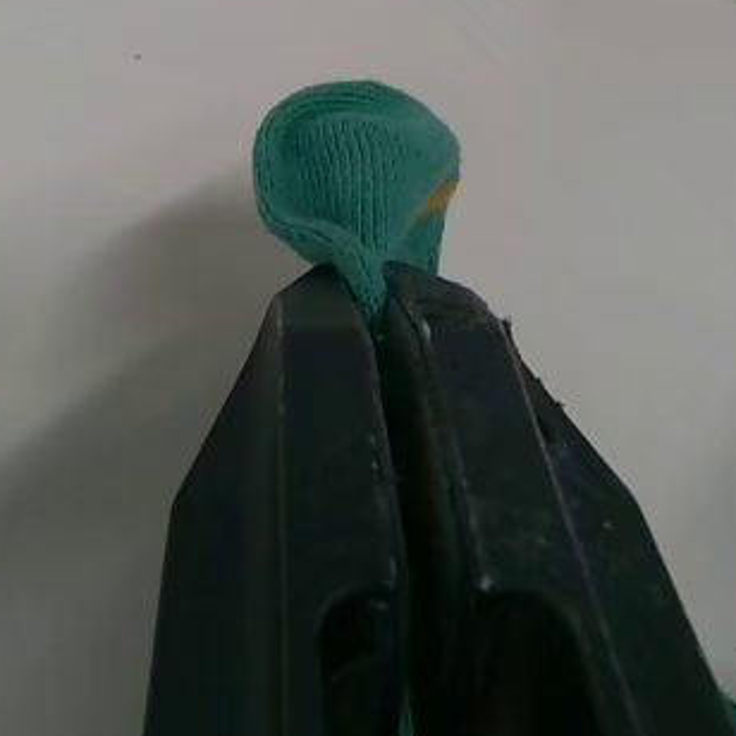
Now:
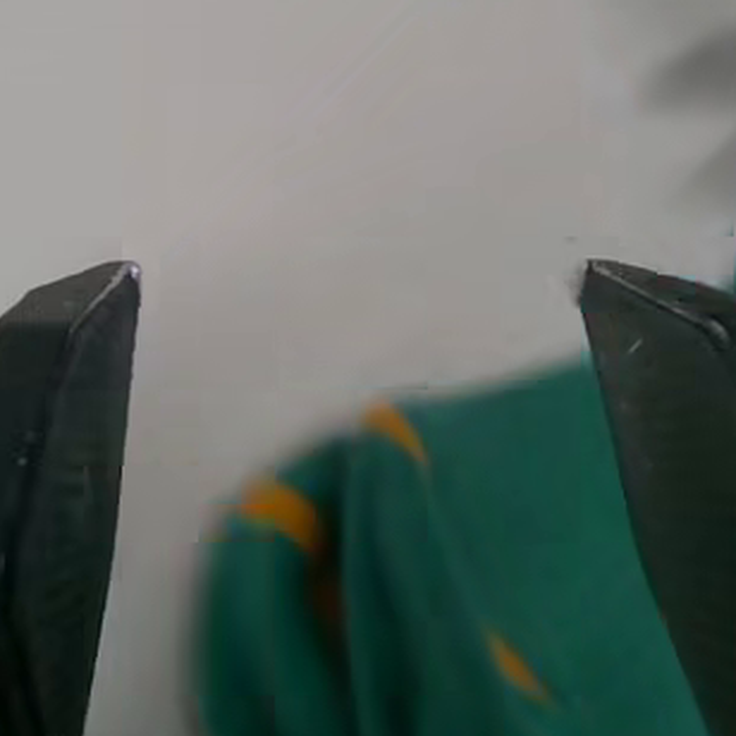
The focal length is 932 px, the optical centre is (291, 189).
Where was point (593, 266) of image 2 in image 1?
on the gripper
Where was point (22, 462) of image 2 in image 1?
on the gripper
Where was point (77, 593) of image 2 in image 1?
on the gripper
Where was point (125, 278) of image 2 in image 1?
on the gripper
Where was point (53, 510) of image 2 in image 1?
on the gripper
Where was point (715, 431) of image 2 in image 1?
on the gripper
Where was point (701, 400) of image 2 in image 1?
on the gripper
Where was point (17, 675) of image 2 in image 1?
on the gripper
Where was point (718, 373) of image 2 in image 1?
on the gripper
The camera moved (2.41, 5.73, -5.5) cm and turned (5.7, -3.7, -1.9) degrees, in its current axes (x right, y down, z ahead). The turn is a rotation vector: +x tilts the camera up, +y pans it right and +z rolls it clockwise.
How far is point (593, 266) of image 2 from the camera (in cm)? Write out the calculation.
Same point in image 1: it moves with the camera, so can't triangulate
Depth ≈ 9.8 cm
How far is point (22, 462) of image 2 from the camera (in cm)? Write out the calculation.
Same point in image 1: it moves with the camera, so can't triangulate
Depth ≈ 6.3 cm
